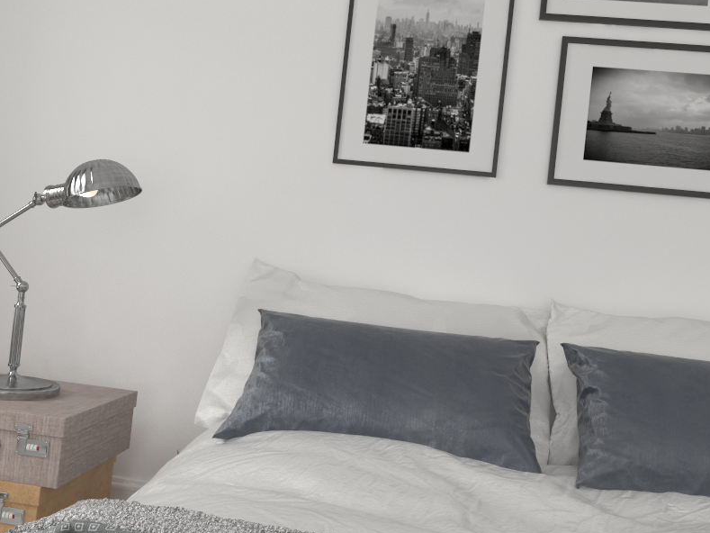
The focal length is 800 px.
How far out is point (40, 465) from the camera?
2.05 meters

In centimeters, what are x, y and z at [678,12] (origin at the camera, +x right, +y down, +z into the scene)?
(104, -82, 260)

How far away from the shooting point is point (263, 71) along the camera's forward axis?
2.73 metres

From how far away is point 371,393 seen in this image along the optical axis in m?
2.02

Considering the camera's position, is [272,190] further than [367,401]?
Yes

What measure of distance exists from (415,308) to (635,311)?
0.75 metres

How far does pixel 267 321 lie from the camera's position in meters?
2.29

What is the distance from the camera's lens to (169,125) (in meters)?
2.76

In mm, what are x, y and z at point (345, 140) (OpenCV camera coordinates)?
(-34, -427, 2695)

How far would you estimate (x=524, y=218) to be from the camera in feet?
8.66

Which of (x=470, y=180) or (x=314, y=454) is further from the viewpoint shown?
(x=470, y=180)

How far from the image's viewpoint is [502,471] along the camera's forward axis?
1.91 metres

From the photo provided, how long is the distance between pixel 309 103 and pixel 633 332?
1.27 meters

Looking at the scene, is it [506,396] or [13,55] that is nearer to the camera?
[506,396]

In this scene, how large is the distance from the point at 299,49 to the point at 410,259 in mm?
812

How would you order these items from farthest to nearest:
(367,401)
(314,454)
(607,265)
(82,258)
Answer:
(82,258), (607,265), (367,401), (314,454)

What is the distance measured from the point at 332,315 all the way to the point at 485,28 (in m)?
1.10

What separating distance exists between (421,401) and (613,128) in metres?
1.20

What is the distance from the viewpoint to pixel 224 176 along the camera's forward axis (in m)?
2.74

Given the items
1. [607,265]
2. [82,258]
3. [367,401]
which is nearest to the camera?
[367,401]

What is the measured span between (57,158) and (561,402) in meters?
1.89

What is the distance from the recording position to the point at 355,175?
2697 mm

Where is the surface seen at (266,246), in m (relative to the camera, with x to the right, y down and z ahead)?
(-0.30, -0.07, 2.72)
